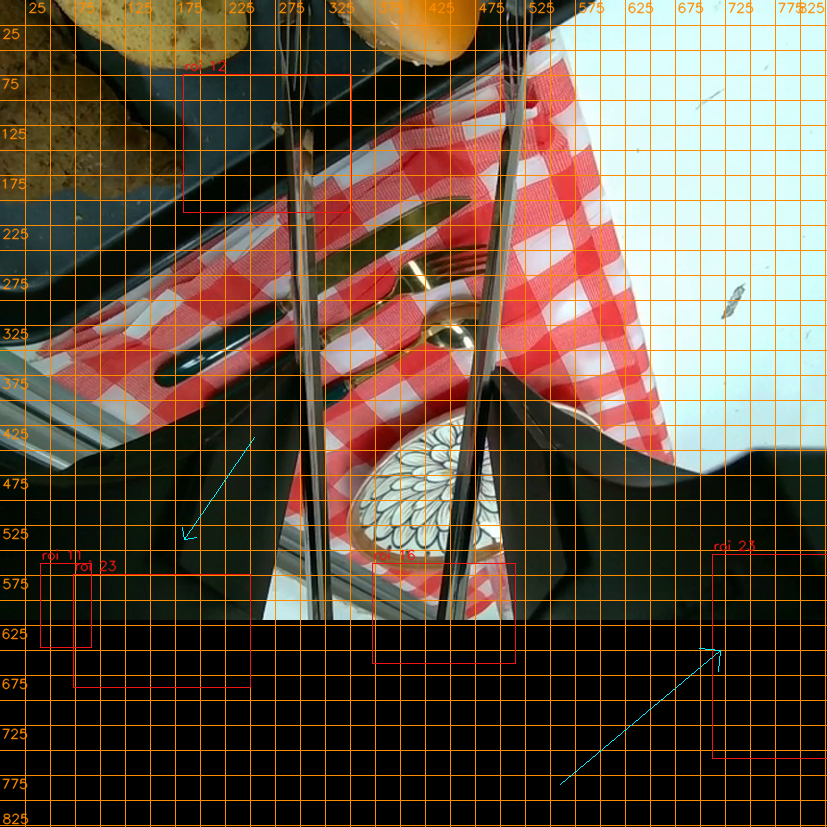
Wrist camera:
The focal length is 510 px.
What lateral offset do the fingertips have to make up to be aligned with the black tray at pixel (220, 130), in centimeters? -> left 7.8 cm
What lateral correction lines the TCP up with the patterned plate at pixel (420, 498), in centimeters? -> right 1.1 cm
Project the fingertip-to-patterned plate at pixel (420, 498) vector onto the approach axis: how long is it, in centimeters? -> around 6.4 cm
